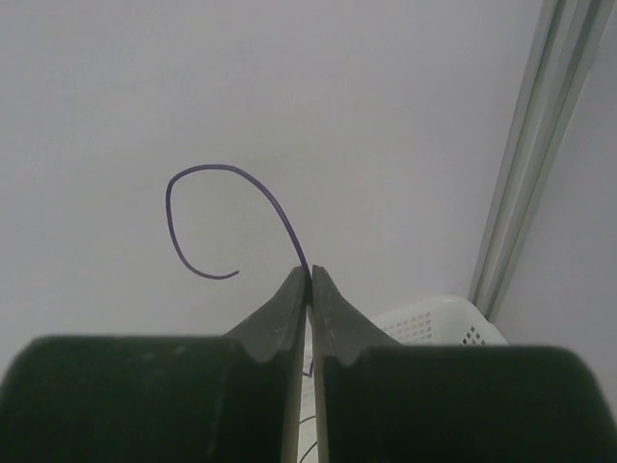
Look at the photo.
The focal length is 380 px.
Guess how far the point at <258, 63> is from the lens.
a: 270 millimeters b: 131 millimeters

a: 270 millimeters

Guess how far the point at <138, 247> is from the lens.
a: 111 millimeters b: 195 millimeters c: 342 millimeters d: 63 millimeters

c: 342 millimeters

Guess how far the point at <72, 310> is from the lens.
a: 734 millimeters b: 371 millimeters

b: 371 millimeters

